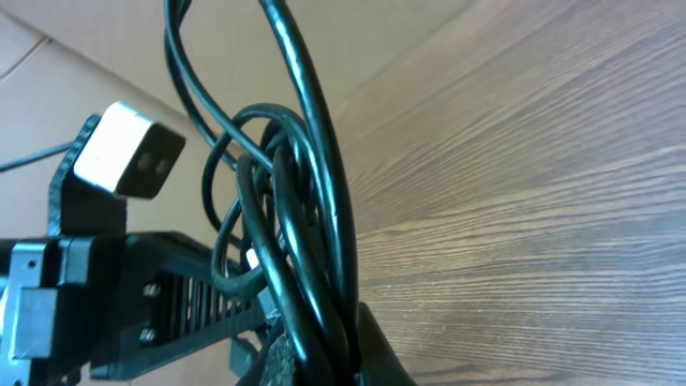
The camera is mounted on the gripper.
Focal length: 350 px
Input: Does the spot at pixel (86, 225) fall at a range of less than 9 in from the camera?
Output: yes
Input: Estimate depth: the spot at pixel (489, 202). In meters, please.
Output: 0.368 m
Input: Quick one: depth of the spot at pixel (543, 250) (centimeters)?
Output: 30.2 cm
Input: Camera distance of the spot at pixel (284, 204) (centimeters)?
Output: 8.3 cm
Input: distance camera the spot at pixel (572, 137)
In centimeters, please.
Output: 32.5 cm
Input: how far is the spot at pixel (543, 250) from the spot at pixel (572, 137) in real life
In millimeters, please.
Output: 112 mm
